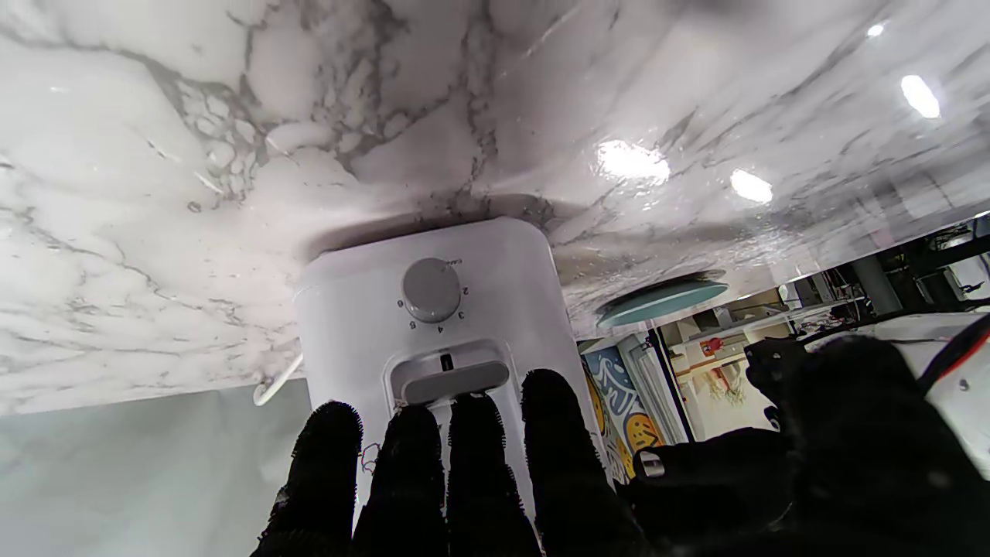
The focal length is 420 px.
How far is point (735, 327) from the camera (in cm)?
231.8
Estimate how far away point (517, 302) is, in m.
0.199
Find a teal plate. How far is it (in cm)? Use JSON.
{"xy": [671, 299], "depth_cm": 57.6}
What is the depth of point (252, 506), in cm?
73.7
